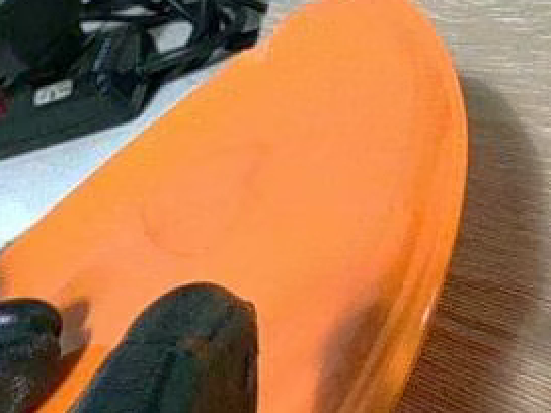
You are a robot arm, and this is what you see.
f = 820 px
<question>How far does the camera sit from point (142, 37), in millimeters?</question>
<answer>About 493 millimeters</answer>
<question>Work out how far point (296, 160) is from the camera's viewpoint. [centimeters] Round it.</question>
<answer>About 23 centimeters</answer>
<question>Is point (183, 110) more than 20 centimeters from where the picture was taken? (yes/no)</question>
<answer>Yes</answer>
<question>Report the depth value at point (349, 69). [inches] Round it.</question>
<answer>About 9 inches</answer>
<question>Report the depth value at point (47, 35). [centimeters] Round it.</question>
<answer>About 47 centimeters</answer>
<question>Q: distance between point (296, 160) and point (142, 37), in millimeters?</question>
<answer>About 290 millimeters</answer>
